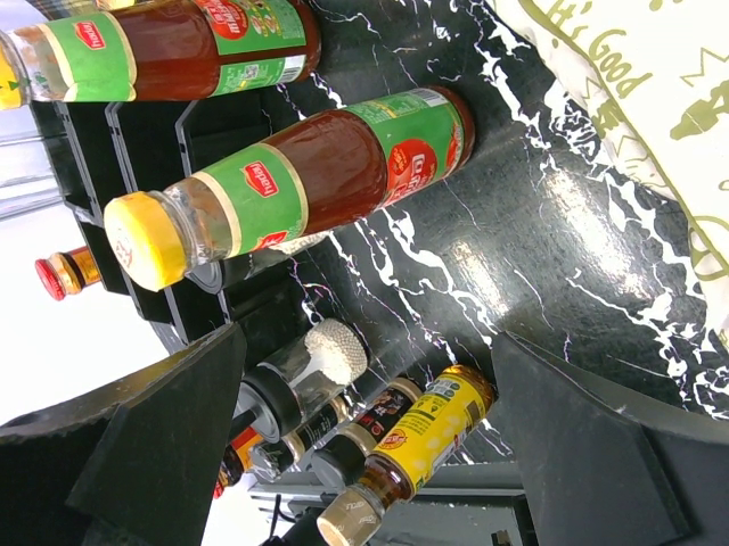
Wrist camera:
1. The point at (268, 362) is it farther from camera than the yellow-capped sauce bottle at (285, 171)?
Yep
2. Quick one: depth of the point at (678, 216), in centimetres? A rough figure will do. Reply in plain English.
Measured from the camera, the point at (678, 216) is 21 cm away.
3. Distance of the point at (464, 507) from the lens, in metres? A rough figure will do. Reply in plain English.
The camera is separated from the point at (464, 507) by 0.42 m.
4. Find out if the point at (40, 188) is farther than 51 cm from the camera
Yep
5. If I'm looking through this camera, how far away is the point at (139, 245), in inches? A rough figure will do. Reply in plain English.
The z-distance from the camera to the point at (139, 245) is 6 in.
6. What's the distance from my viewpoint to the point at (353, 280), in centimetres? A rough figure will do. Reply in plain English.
From where the picture was taken, the point at (353, 280) is about 39 cm away.
